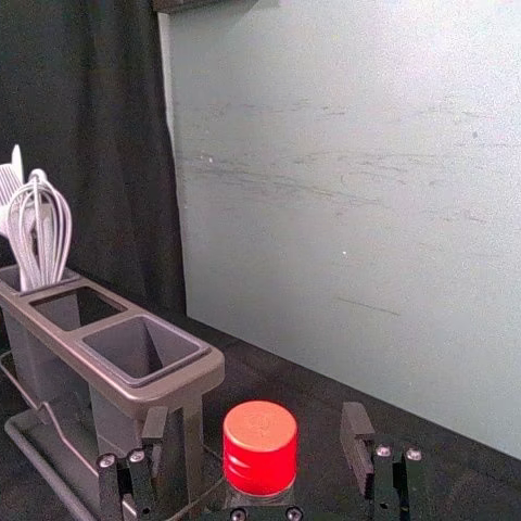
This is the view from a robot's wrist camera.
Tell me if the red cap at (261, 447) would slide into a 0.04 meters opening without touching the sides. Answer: Yes
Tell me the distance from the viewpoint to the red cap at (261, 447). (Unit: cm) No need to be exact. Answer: 16
